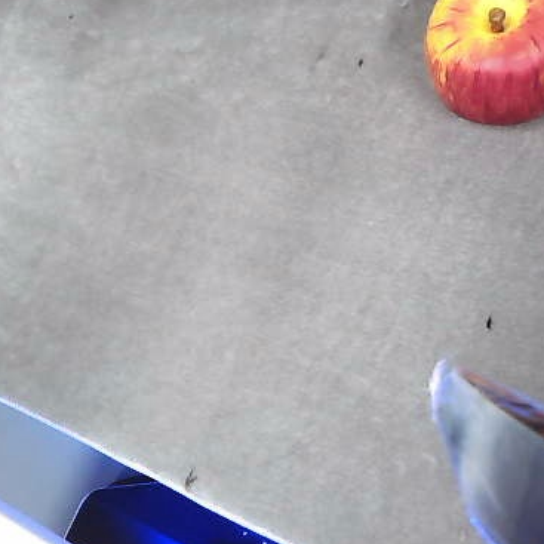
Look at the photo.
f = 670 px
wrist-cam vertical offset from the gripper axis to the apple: 5.3 cm up
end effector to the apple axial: 19.1 cm
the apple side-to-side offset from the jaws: 13.0 cm to the right
